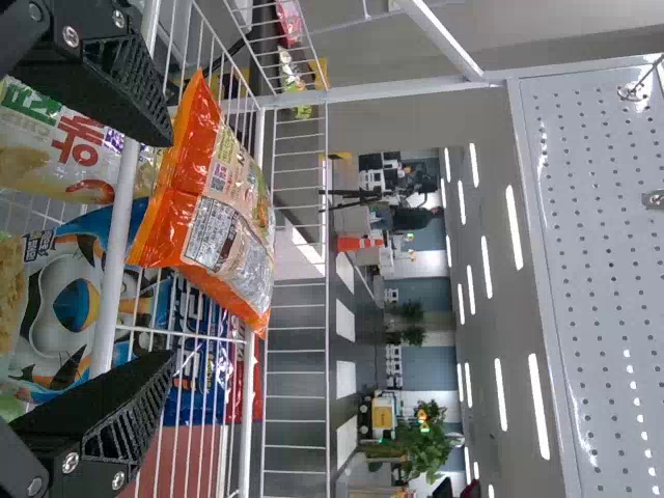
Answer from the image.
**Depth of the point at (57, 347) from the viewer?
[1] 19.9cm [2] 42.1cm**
2

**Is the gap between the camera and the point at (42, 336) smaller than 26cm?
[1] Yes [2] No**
2

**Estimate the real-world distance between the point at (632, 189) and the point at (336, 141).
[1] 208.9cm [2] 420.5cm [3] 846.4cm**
1

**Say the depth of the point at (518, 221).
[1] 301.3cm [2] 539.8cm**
2

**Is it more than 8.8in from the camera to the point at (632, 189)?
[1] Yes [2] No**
1

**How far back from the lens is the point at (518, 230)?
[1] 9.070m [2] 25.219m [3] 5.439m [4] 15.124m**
3

